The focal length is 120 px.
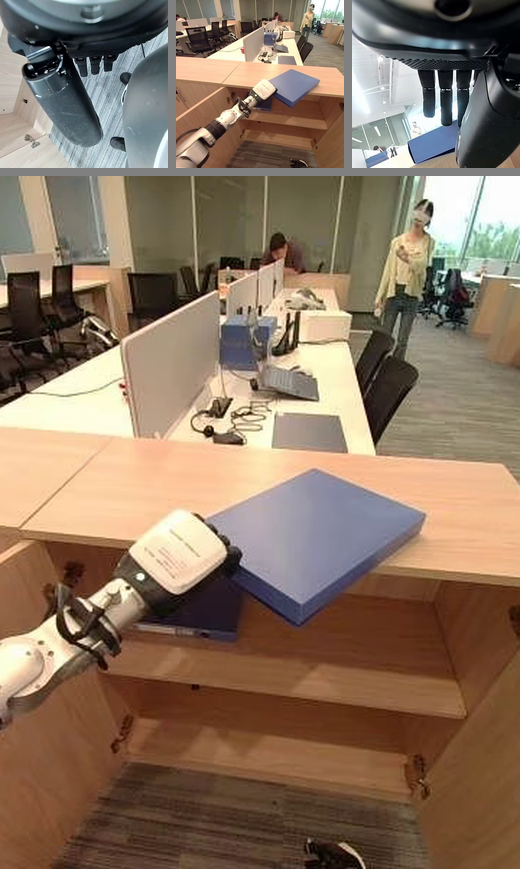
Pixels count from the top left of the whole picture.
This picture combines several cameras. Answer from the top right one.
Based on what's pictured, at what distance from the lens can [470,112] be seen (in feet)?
0.234

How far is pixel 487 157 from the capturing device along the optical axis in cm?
6.9

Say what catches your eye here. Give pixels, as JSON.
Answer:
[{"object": "folder", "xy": [430, 145]}]

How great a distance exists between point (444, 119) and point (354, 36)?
0.135 meters

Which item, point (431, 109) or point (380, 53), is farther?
point (431, 109)

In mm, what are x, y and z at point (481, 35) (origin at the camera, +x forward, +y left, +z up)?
(50, -18, 20)

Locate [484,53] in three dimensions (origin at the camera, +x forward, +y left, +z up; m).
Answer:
(0.057, -0.023, 0.014)

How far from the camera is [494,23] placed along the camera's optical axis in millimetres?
46

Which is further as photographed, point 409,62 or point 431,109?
point 431,109

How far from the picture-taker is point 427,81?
0.149 metres

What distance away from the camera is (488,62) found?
0.197 feet

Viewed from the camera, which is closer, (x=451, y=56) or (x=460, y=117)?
(x=451, y=56)

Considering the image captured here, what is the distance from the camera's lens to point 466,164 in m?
0.081

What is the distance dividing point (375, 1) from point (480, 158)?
90mm

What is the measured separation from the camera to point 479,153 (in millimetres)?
70

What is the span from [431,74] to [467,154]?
0.294ft

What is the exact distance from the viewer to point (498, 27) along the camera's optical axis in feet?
0.150

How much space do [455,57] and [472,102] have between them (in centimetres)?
2.8
